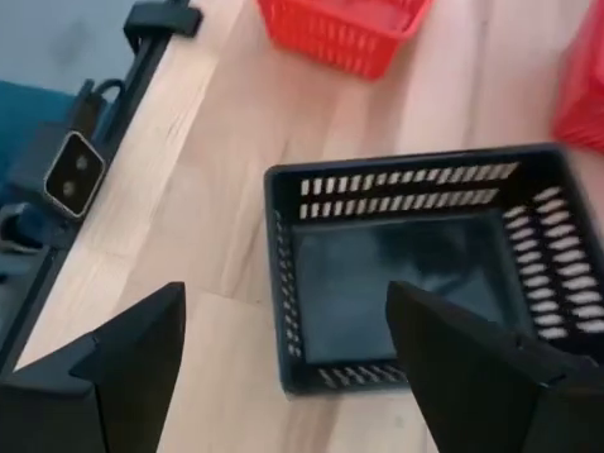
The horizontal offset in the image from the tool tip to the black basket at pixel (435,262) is 100 millimetres right.
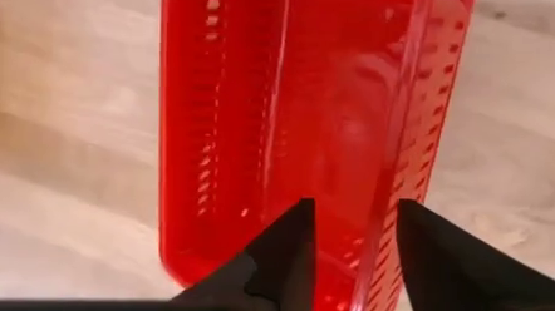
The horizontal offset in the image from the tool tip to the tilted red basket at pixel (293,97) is 26 millimetres left.
